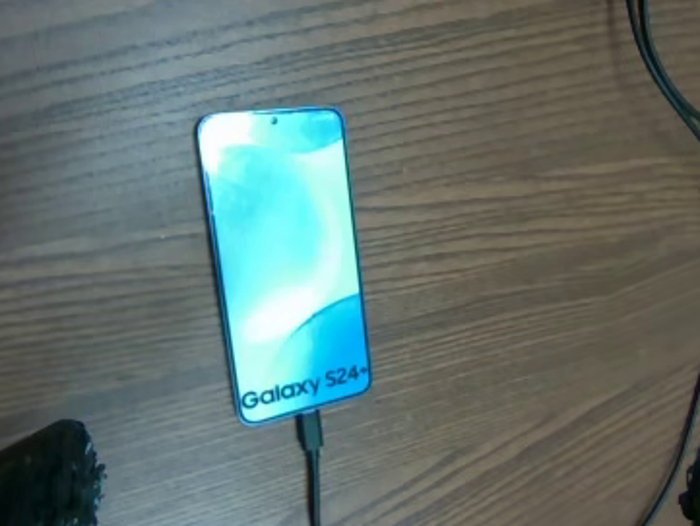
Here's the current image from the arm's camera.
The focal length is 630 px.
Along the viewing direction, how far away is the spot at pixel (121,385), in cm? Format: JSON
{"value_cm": 31.4}
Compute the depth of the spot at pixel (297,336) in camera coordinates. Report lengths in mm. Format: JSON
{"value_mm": 336}
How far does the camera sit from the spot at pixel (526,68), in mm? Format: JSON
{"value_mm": 383}
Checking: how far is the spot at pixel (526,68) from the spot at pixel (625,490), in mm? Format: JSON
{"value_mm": 316}
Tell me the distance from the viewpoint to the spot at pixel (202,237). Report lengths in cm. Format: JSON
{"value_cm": 32.0}
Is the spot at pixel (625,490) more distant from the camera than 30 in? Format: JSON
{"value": false}
